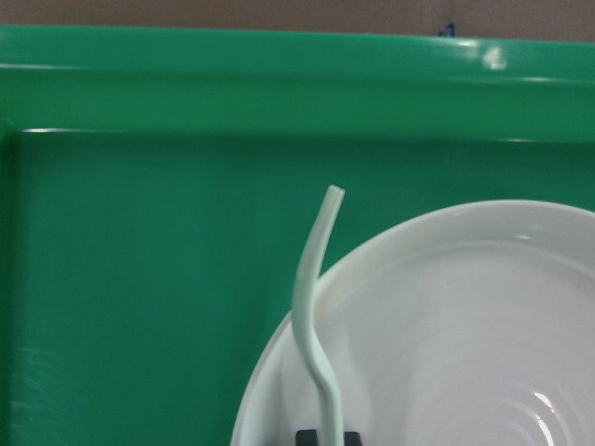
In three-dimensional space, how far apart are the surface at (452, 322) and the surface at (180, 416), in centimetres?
10.3 cm.
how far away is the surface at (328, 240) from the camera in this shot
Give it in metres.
0.160 m.
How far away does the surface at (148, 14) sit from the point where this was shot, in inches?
6.4 in.
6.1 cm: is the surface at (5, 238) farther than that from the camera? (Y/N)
Y.
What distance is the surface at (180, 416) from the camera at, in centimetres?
15.3 cm.
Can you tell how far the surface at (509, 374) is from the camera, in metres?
0.158 m.
